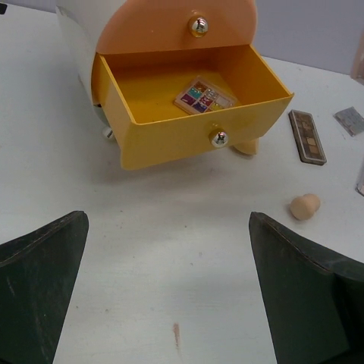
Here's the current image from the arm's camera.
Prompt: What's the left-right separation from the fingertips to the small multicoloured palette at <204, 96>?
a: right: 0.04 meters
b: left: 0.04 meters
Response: a

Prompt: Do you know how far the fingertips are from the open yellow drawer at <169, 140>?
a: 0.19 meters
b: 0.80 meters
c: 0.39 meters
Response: a

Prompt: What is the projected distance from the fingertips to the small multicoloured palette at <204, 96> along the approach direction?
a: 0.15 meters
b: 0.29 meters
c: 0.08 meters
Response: b

